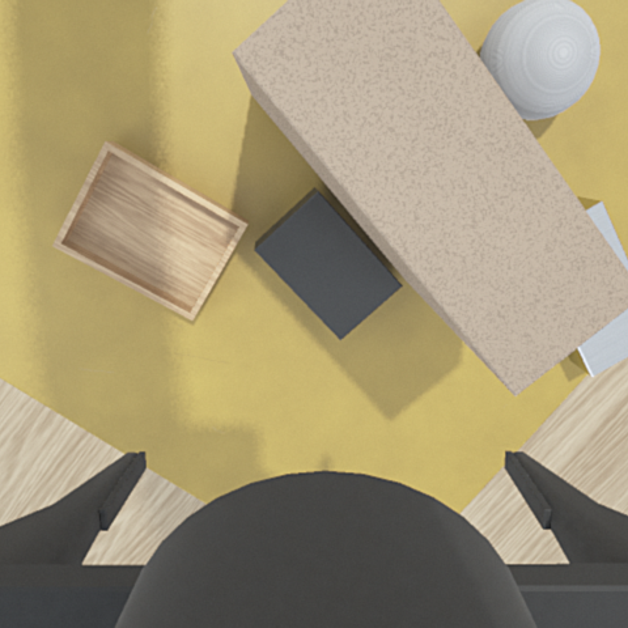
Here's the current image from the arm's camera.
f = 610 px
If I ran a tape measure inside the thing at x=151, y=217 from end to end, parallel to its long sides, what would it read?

8.9 cm

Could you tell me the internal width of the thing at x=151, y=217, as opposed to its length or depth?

6.5 cm

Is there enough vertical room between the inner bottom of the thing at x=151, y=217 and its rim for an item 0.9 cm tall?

Yes

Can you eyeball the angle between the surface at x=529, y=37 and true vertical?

54°

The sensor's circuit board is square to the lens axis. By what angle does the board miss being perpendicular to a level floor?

73°

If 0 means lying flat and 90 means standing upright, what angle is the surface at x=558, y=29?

22°

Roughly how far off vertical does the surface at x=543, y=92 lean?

52°

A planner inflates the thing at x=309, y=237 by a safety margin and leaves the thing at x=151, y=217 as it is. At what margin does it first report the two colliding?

1.1 cm

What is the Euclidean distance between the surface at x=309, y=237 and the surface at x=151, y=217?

10.5 cm

